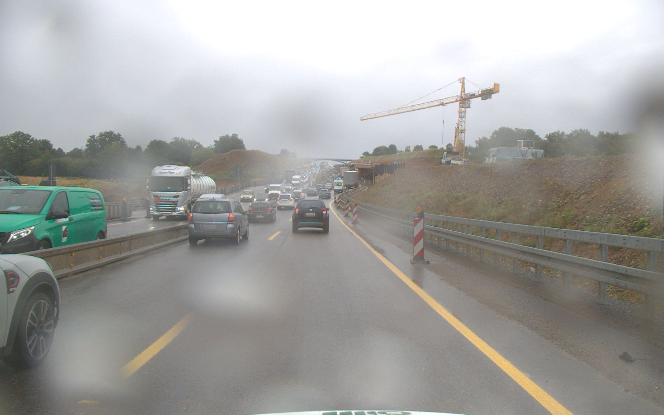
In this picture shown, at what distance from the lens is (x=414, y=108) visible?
14.9 metres

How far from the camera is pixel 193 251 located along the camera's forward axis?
17.9 metres

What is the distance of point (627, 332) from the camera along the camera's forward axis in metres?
7.02

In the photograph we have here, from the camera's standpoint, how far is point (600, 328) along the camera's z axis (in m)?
7.27

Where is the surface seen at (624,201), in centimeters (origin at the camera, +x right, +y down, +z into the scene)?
(1106, -9, 2150)

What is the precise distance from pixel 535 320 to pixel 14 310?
20.4ft

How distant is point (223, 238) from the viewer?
61.7 feet

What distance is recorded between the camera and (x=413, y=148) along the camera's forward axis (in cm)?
1500

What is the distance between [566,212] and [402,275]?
14.4 meters

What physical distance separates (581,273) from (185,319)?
6431 mm

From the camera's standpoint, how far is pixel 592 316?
8.01 meters

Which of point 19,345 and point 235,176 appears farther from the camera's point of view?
point 235,176

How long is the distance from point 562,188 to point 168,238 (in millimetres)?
19569

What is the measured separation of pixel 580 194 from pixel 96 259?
69.9ft

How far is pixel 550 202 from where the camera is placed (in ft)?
90.5

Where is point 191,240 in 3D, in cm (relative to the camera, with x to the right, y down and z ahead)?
(-489, 116, 1875)

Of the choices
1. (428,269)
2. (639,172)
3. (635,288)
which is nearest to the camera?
(635,288)

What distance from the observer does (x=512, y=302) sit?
9.03 meters

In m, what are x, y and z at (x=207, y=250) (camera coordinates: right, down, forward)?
(-4.33, 1.46, 18.56)

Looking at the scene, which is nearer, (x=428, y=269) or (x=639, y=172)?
(x=428, y=269)

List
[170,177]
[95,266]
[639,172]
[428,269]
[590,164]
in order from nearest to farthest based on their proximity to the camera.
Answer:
[95,266] → [428,269] → [639,172] → [590,164] → [170,177]

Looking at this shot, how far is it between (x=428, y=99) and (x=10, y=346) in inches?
468

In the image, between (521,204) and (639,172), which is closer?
(639,172)
